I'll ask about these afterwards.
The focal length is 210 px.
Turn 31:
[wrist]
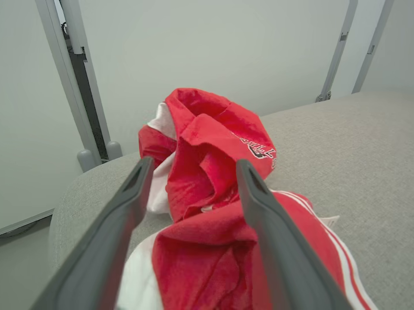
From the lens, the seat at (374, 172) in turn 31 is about 311 millimeters away.
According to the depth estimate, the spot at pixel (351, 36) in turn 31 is 916 millimeters from the camera.
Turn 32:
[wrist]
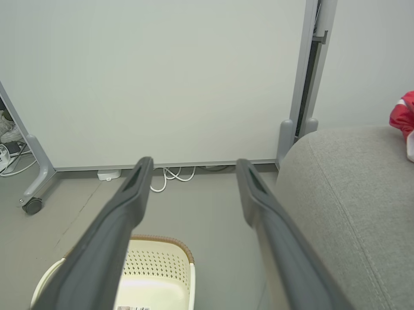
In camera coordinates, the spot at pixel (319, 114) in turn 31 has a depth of 493 millimeters.
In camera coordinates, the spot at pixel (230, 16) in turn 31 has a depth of 602 millimeters.
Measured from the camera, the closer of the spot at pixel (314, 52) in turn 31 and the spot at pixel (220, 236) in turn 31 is the spot at pixel (220, 236) in turn 31.
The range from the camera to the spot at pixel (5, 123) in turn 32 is 1265 millimeters.
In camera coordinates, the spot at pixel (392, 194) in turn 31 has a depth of 276 millimeters.
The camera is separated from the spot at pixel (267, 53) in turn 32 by 595 millimeters.
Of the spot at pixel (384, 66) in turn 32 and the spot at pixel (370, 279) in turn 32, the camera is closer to the spot at pixel (370, 279) in turn 32.
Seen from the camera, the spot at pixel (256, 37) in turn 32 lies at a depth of 570 millimeters.
